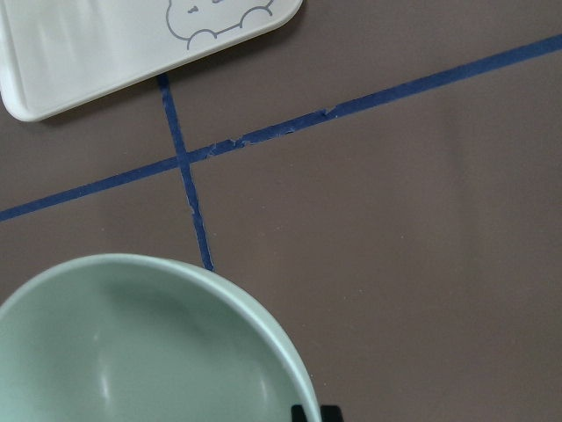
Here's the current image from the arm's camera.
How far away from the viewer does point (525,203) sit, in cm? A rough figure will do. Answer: I'd say 28 cm.
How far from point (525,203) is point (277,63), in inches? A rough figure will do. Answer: 8 in
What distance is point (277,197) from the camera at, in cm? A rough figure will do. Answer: 33 cm or so.
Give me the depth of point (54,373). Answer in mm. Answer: I'd say 184 mm.
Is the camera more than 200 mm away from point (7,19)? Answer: yes
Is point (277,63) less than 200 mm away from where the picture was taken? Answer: no
